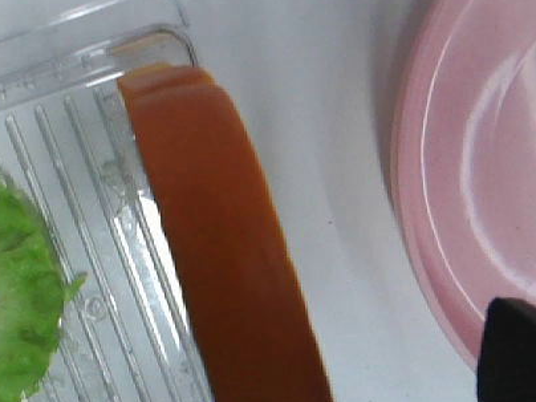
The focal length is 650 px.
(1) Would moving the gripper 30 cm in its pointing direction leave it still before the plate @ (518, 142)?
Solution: No.
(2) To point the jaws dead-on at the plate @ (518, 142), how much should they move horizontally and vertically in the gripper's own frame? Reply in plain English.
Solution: The end effector points straight at the plate @ (518, 142) after shifting 11 cm to the right and 0 cm up.
